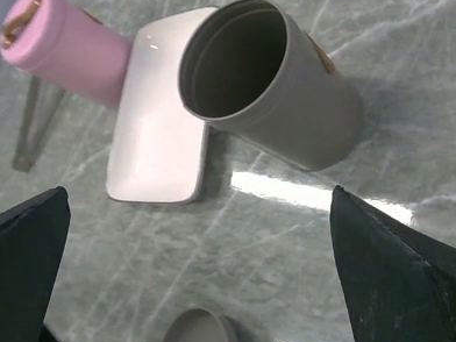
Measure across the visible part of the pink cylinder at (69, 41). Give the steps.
Actual span ≈ 10.1 cm
Edge pixels: (52, 82), (82, 11)
Span in pixels = √((82 − 52)² + (82 − 11)²) = 77 px
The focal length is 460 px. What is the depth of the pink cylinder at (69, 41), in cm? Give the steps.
Distance from the camera = focal length × actual span ÷ span in pixels = 460 × 10.1 ÷ 77 = 60.3 cm
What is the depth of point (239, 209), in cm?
49.5
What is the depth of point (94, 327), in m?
0.571
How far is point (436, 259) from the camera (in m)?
0.086
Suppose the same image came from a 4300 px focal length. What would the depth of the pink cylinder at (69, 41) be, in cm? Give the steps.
Distance from the camera = focal length × actual span ÷ span in pixels = 4300 × 10.1 ÷ 77 = 564.0 cm
